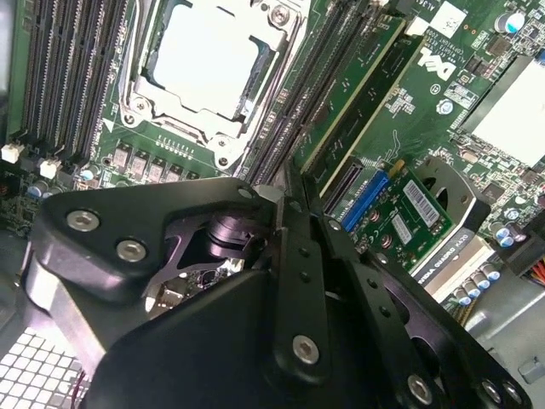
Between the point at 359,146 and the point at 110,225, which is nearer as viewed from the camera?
the point at 110,225

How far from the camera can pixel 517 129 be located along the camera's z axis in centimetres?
17.3

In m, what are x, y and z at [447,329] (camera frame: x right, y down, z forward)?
(0.050, 0.036, 0.096)

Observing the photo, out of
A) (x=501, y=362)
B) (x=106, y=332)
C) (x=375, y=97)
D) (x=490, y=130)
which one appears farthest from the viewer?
(x=501, y=362)

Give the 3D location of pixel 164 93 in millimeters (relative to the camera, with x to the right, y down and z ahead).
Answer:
(-54, -55, 171)

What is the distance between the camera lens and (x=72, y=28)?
16.1cm

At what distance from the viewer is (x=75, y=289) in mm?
67

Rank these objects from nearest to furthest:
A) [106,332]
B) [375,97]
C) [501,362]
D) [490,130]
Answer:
[106,332] < [375,97] < [490,130] < [501,362]

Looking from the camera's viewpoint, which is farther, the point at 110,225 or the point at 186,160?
the point at 186,160

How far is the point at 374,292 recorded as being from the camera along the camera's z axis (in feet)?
0.302

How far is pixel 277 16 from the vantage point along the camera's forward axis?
0.506ft

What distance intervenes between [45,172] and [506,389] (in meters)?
0.216

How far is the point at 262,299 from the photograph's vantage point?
8.0cm

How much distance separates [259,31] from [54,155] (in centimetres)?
12.8

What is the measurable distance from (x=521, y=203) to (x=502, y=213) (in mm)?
12

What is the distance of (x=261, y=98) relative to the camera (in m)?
0.175

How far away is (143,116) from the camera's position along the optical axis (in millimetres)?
180

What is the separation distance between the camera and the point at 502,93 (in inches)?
6.49

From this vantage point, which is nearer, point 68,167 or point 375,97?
point 375,97

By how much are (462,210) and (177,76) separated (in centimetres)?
14.3

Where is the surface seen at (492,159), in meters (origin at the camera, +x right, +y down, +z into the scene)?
(0.128, -0.024, 0.193)

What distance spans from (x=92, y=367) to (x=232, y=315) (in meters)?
0.028

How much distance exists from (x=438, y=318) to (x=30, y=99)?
0.705 ft
